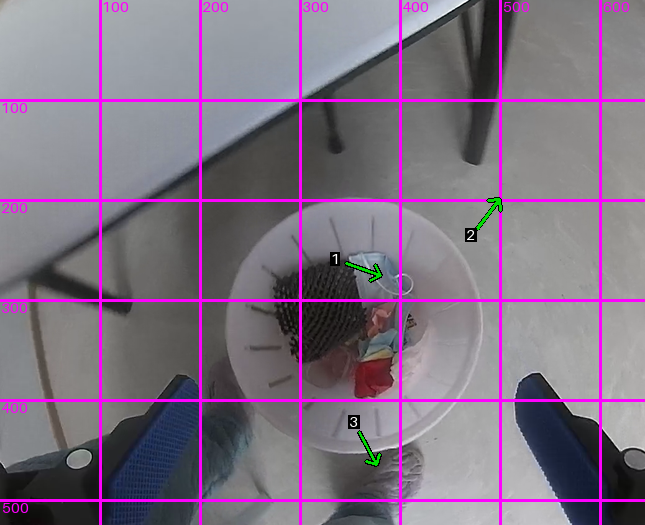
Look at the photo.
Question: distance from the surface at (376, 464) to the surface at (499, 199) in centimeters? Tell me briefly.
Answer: Looks like 72.0cm.

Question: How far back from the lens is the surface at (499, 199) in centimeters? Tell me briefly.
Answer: It's 90.2cm away.

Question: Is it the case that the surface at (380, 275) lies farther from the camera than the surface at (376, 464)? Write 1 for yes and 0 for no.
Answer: 0

